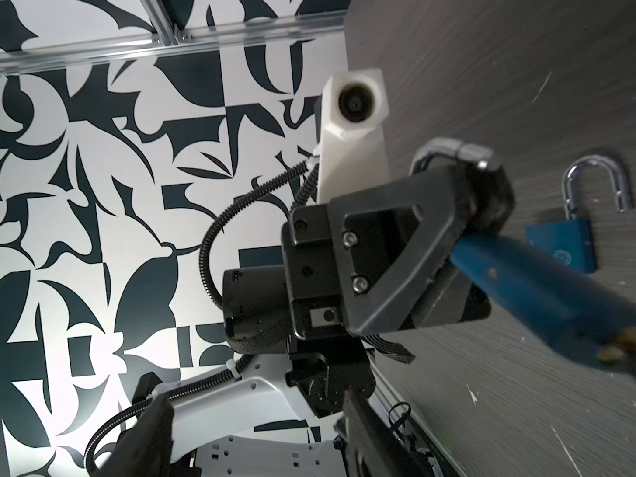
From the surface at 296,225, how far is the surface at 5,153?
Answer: 88.7 cm.
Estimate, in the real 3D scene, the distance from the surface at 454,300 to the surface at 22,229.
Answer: 90.8 cm.
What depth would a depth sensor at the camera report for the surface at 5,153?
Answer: 58.9 cm.
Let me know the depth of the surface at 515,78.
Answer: 27.7 cm.
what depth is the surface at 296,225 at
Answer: 16.3 cm.
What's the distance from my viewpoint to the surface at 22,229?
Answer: 59.5 cm.
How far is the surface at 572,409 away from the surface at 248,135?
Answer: 67.1 cm.
